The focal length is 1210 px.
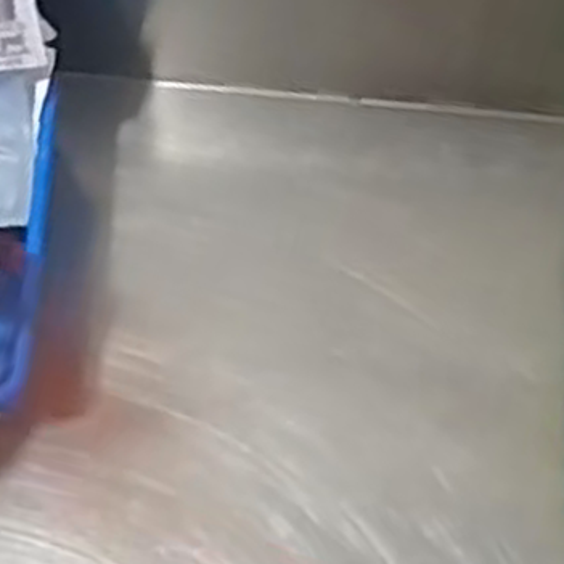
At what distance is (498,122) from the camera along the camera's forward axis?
62.9 cm

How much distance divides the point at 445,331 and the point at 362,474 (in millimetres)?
80

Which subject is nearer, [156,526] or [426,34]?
[156,526]

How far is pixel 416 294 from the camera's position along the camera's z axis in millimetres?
585

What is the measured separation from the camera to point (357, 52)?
660 millimetres

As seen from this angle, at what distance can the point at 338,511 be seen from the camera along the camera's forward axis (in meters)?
0.551

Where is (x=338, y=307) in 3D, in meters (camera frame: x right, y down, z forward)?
(0.027, 0.012, 0.585)

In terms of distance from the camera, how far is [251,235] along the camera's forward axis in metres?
0.601

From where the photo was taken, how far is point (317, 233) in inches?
23.66

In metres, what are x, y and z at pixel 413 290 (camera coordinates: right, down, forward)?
(0.064, 0.004, 0.586)

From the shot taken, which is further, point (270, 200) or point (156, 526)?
point (270, 200)

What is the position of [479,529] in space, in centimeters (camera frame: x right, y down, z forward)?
(8.7, 10.9, 54.3)

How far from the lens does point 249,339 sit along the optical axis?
581 mm

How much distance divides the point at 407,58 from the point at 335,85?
42mm

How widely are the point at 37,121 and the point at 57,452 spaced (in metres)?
0.156

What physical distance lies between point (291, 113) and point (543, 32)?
14.2 cm

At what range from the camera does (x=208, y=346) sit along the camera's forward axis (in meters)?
0.581

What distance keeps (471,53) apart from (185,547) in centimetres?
30.4

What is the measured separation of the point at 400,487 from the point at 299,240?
132mm

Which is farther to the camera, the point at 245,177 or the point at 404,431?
the point at 245,177

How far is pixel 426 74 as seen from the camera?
2.175 ft
